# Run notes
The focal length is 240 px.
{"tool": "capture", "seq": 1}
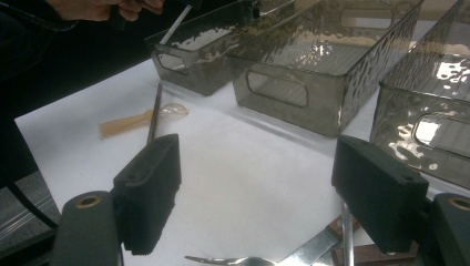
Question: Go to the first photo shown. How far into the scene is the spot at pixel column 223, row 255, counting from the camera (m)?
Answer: 0.188 m

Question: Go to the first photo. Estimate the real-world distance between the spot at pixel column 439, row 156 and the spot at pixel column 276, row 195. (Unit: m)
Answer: 0.135 m

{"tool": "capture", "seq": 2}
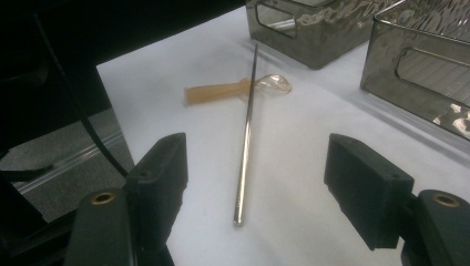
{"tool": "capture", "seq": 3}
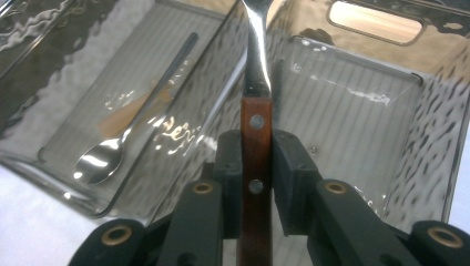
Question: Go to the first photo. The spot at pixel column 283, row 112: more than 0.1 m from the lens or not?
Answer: Yes

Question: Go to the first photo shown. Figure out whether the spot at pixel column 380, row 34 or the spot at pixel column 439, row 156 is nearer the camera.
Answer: The spot at pixel column 439, row 156

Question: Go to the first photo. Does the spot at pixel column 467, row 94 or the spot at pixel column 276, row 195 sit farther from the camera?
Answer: The spot at pixel column 467, row 94

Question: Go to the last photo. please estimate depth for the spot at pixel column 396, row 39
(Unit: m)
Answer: 0.233 m

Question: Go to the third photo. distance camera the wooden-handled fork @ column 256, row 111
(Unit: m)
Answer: 0.086 m

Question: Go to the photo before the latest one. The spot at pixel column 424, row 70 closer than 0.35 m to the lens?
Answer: Yes

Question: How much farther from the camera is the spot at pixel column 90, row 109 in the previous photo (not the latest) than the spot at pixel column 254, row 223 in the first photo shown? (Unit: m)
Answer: 1.071 m

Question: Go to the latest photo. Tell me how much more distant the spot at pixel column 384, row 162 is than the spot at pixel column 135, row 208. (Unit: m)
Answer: 0.039 m

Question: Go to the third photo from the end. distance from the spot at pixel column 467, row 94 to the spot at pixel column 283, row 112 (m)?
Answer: 0.216 m

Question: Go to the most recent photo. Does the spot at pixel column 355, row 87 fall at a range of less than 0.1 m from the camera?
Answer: No

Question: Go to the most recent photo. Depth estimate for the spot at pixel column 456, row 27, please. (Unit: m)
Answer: 0.199 m

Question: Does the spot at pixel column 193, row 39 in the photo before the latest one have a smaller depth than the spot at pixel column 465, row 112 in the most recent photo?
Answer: No

